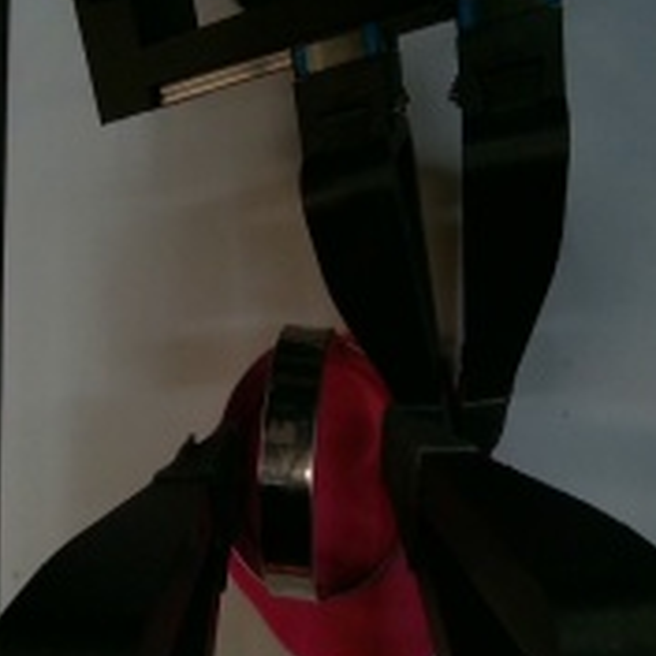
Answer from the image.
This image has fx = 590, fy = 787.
1. Which is the closer of the two, point (616,162) or point (91,549)?
point (91,549)
2. How much distance lies between point (616,162) and point (631,613), point to point?
around 158 mm
3. From this vantage point, how far off is point (13,109)?
around 236 mm
4. Point (225,523) to point (393,434), how far?
around 41 mm
